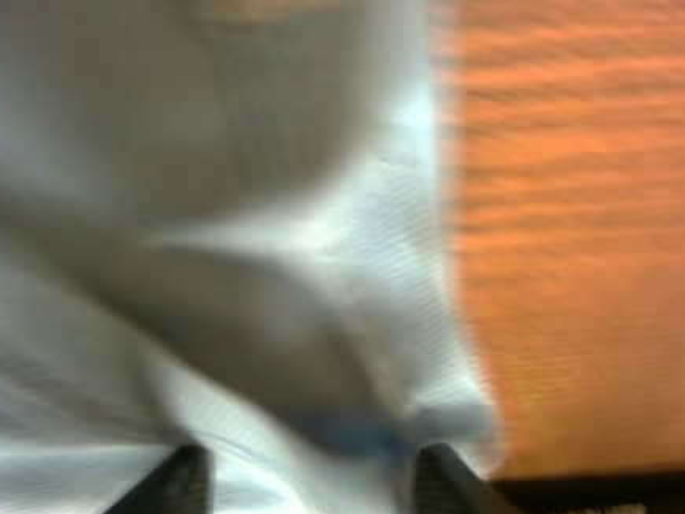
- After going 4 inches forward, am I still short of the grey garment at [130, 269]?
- No
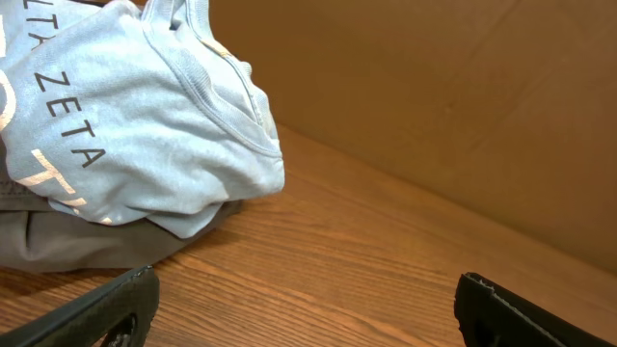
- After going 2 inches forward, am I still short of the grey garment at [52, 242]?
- Yes
